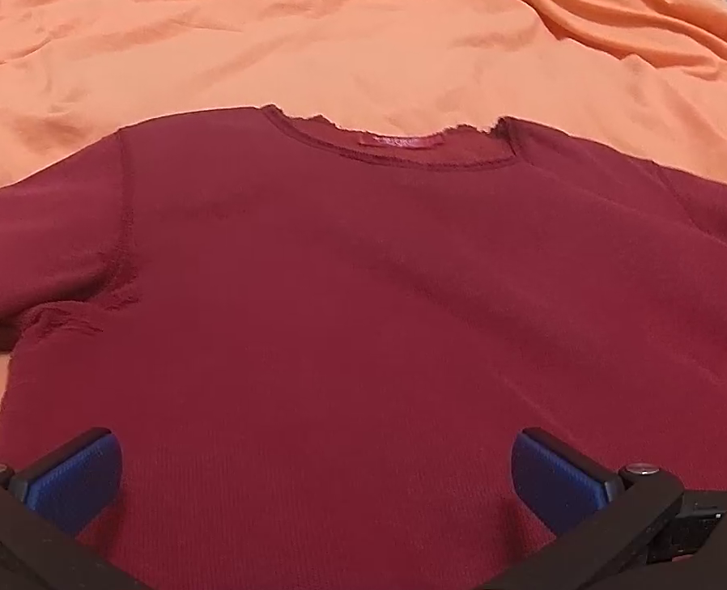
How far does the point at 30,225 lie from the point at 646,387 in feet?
1.00

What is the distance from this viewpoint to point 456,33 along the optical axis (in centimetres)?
58.4

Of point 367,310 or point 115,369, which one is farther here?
point 367,310

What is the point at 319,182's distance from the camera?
1.055 feet

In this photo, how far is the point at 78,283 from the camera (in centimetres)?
26.4

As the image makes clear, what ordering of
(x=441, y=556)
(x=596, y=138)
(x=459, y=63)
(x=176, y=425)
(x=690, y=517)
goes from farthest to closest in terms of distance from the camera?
1. (x=459, y=63)
2. (x=596, y=138)
3. (x=176, y=425)
4. (x=441, y=556)
5. (x=690, y=517)

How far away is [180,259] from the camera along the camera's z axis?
284 mm

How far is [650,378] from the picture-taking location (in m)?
0.22

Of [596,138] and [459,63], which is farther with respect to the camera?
[459,63]

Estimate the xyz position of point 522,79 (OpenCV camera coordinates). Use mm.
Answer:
(145, -192, 510)

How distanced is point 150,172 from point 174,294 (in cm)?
10.5

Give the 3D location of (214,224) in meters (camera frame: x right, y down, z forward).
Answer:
(-0.075, -0.036, 0.299)

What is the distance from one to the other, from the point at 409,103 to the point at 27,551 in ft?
1.40

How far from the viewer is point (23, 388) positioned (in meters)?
0.20

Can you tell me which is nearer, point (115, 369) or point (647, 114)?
point (115, 369)

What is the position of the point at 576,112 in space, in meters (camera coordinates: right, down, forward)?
(0.179, -0.150, 0.469)

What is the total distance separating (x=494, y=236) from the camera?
0.974 ft

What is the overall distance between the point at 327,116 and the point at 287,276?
0.630ft

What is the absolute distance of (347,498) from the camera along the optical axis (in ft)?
0.57

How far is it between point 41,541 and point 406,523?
119mm

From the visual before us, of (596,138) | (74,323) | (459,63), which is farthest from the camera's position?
(459,63)

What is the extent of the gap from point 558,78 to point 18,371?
51.9 cm

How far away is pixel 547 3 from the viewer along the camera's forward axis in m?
0.70
